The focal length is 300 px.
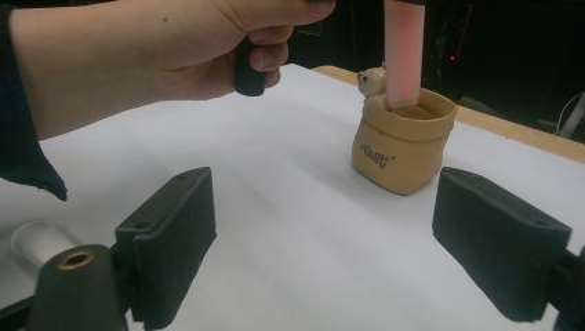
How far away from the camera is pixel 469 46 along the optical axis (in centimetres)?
172.3

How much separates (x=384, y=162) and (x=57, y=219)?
11.25 inches

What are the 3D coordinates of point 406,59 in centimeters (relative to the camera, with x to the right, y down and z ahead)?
(8.4, -7.8, 22.1)

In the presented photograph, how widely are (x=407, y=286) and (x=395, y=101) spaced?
0.458 ft

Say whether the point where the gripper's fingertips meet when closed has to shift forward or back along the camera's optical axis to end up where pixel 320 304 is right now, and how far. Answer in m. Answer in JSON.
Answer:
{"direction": "forward", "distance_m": 0.079}

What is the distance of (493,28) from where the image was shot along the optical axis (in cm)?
157.5

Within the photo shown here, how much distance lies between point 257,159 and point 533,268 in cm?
27.9

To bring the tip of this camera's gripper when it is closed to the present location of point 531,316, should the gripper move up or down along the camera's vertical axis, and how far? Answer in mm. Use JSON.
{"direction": "down", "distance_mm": 29}

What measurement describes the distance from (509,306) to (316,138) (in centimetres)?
30.1

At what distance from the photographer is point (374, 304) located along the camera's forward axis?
0.627ft

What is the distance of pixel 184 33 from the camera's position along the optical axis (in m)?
0.164

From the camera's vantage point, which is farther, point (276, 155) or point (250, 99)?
point (250, 99)

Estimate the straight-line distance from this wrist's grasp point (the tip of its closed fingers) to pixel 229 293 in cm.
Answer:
12.6

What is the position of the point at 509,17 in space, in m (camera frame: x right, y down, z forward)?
(1.084, -0.739, 1.485)

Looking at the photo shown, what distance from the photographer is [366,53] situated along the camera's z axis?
1432mm

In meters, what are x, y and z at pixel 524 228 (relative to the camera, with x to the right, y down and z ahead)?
(0.051, 0.014, 0.066)

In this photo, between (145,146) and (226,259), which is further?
(145,146)

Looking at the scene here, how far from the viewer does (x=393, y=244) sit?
230 millimetres

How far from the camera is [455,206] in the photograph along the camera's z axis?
0.087 meters

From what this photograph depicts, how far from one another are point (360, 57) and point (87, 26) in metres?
1.420

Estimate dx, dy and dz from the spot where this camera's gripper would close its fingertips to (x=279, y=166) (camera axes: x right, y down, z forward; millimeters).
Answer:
(-23, -5, 205)

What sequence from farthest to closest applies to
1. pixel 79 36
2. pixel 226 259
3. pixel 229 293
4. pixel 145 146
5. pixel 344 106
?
pixel 344 106
pixel 145 146
pixel 226 259
pixel 229 293
pixel 79 36

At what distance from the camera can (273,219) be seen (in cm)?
25.2

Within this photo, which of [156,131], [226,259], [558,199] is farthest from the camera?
[156,131]

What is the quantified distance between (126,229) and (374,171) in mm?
242

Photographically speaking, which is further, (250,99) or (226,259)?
(250,99)

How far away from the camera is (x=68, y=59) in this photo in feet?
0.510
